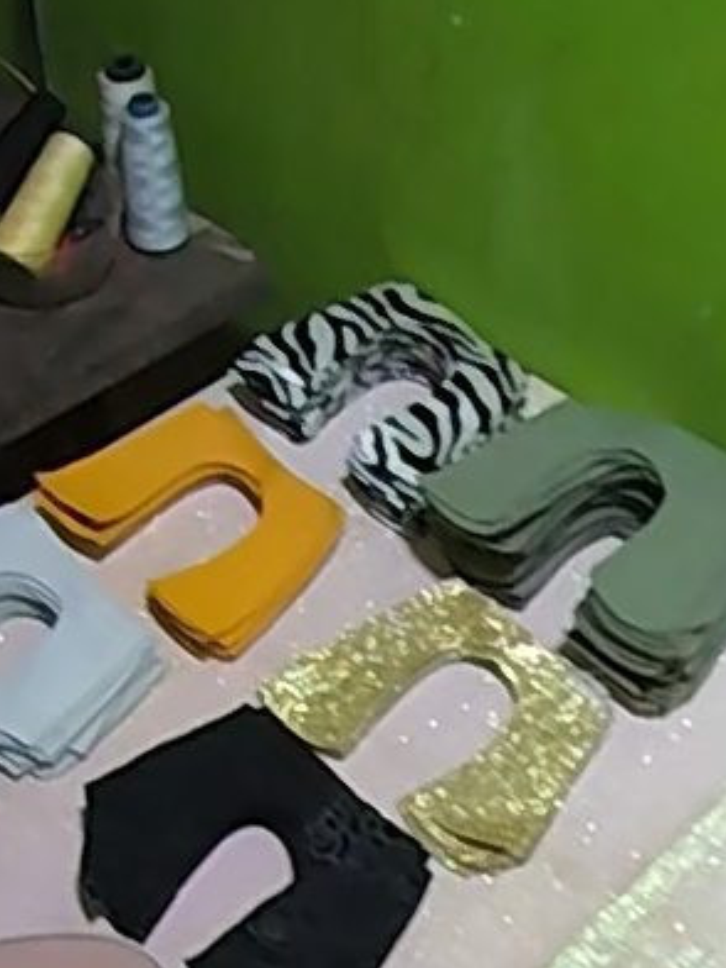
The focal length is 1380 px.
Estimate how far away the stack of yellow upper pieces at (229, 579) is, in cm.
81.3
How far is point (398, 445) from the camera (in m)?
0.836
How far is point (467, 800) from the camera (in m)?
0.717
